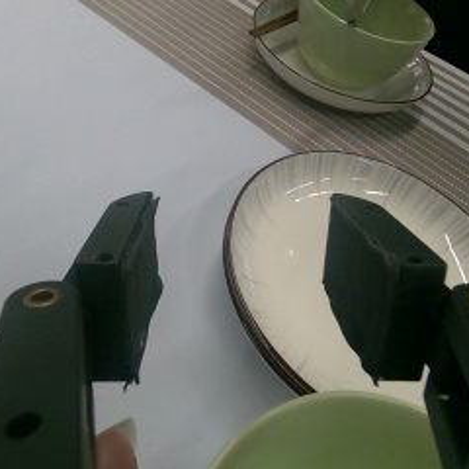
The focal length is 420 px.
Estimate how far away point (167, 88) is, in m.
0.348
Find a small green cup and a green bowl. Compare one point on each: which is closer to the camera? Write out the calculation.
Small green cup: at (362, 36), depth ≈ 33.1 cm
Green bowl: at (341, 428), depth ≈ 13.9 cm
Compare the depths: 13.9 < 33.1
Closer to the camera: green bowl
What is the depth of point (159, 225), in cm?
26.3
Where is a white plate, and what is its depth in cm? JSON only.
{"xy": [391, 94], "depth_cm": 39.2}
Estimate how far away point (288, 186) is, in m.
0.270
